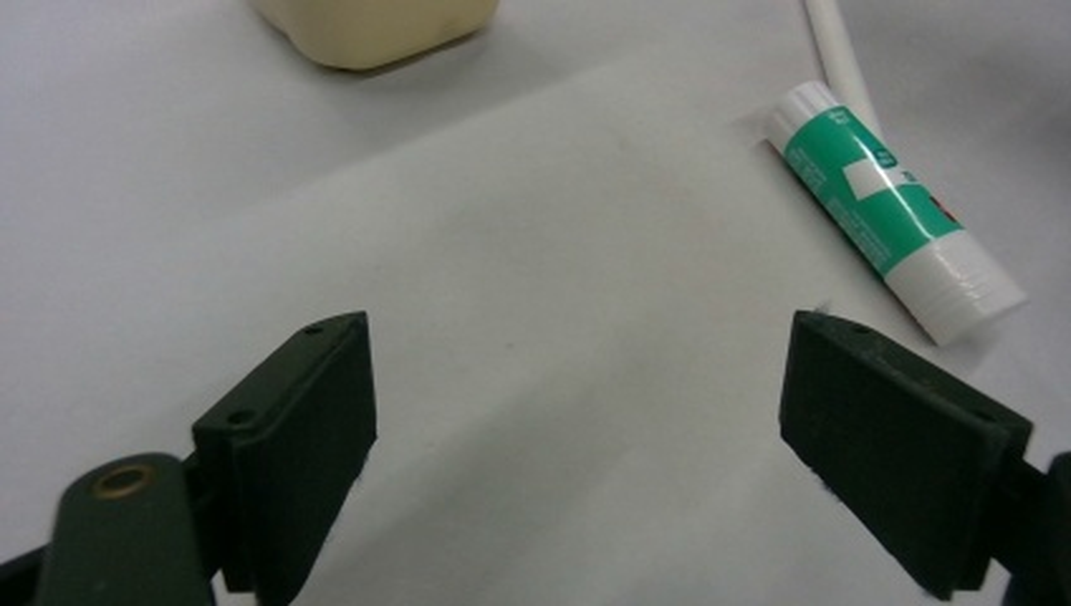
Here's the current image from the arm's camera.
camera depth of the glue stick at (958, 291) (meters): 0.155
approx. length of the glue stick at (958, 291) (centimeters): 9.4
